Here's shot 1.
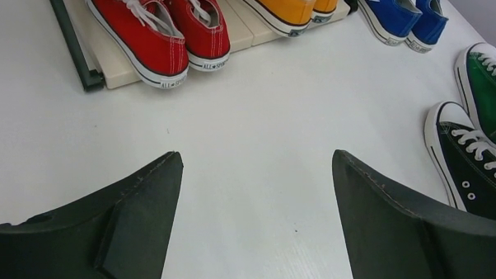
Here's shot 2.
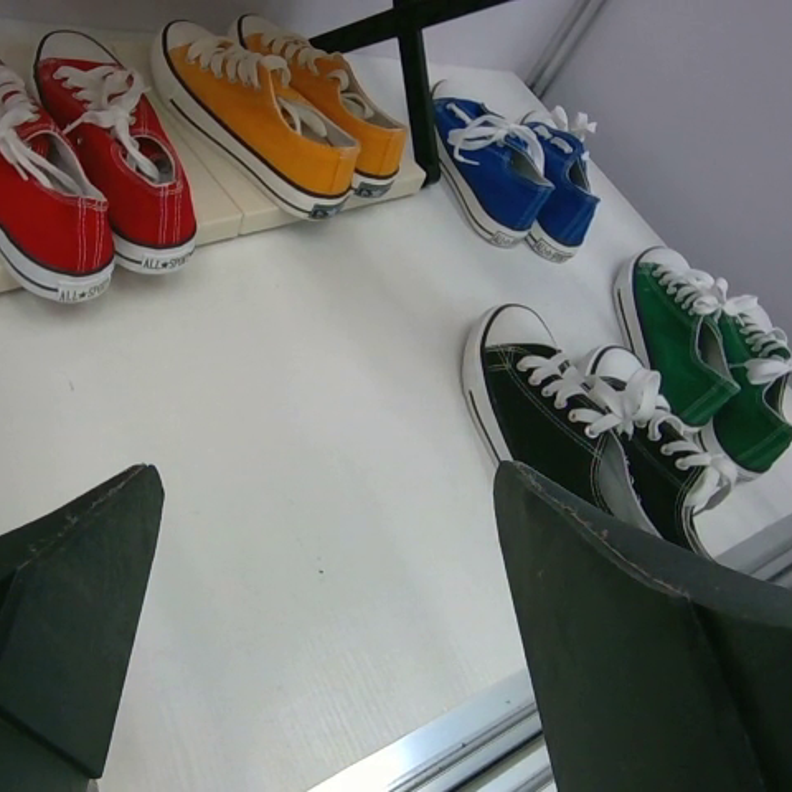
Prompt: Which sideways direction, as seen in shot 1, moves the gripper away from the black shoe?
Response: Left

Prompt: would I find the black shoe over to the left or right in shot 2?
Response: Right

